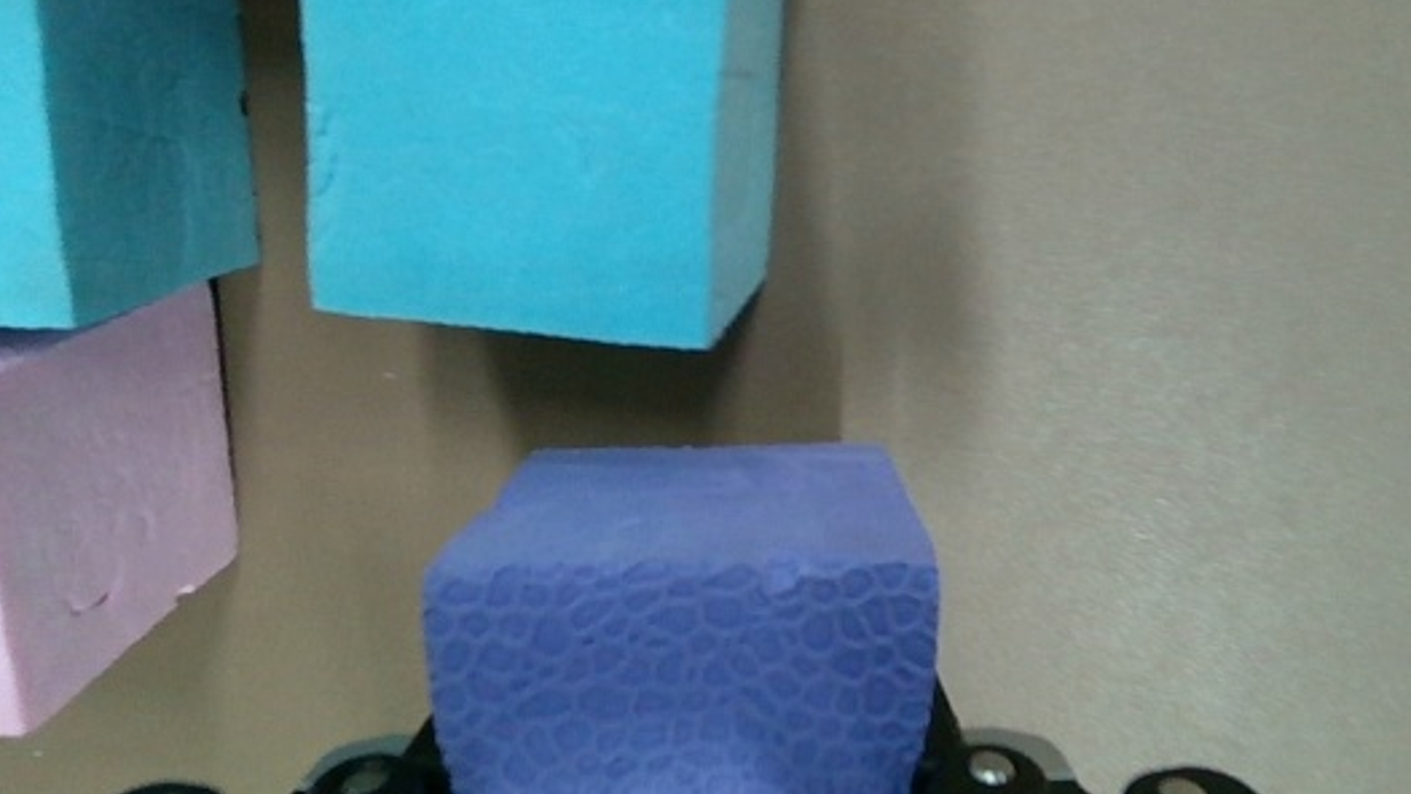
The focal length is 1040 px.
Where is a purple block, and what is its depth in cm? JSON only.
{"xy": [680, 639], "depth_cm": 11.7}
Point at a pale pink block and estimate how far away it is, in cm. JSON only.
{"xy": [73, 505], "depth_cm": 17.3}
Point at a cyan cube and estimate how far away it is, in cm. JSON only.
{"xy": [543, 49], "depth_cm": 13.4}
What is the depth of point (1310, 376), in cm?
19.0
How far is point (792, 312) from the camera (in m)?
0.199
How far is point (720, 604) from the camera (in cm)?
11.6
